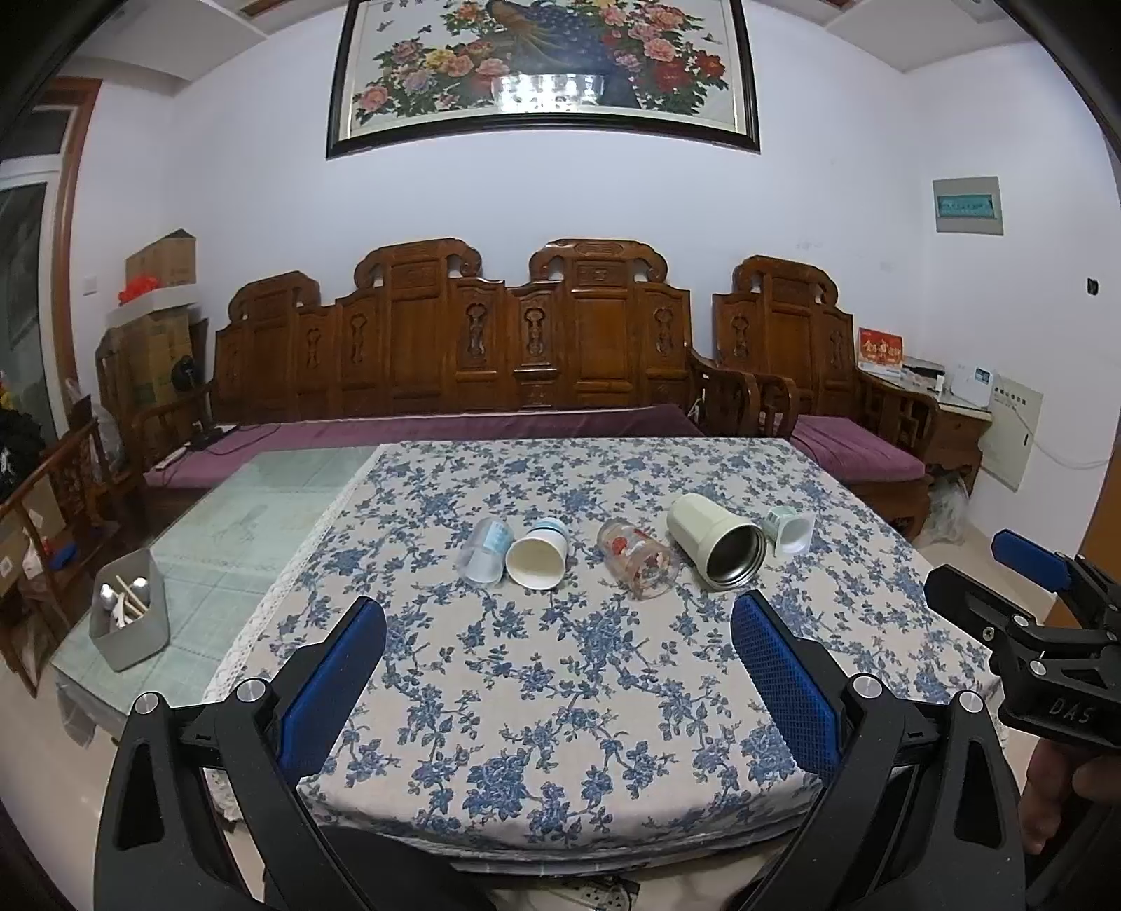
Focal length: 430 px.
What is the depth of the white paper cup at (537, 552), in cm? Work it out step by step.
True size ≈ 6.7 cm
Edges: (509, 549), (566, 556)
Size in the image = sqrt((566 - 509)^2 + (556 - 549)^2) = 57 px
Distance from the camera = focal length * true size / size in the image = 430 * 6.7 / 57 = 50.5 cm
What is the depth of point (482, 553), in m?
0.497
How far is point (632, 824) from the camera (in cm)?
24.9
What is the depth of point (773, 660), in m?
0.086
